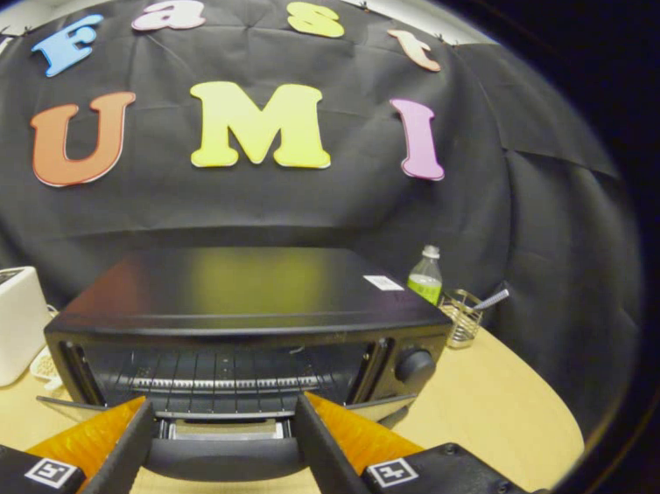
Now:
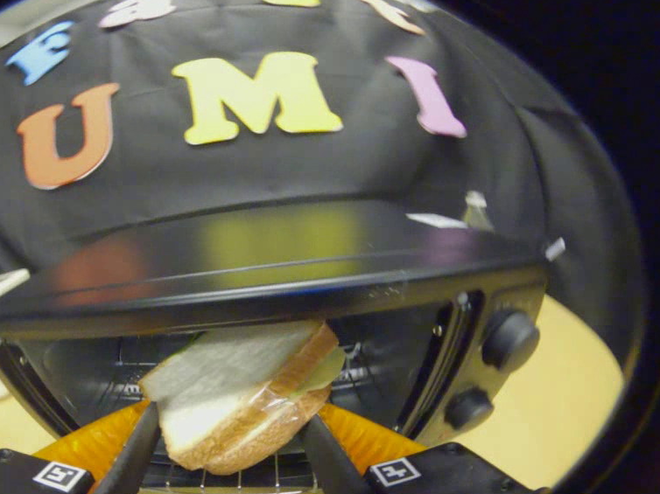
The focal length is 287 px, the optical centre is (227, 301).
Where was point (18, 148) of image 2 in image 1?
[29, 141]
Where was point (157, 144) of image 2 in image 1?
[163, 160]
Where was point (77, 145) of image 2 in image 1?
[88, 149]
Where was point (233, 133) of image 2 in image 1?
[233, 160]
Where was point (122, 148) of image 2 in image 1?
[130, 158]
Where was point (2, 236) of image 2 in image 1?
[0, 225]
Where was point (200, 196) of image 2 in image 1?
[195, 214]
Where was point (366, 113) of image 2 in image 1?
[355, 153]
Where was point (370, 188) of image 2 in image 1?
[344, 224]
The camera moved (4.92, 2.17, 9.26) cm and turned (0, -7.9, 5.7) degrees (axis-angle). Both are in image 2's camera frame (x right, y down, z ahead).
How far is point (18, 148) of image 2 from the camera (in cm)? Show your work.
In image 1: (29, 141)
Lens distortion: too large to triangulate
Depth ≈ 52.7 cm
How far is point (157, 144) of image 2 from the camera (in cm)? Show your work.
In image 1: (163, 160)
Lens distortion: too large to triangulate
Depth ≈ 53.5 cm
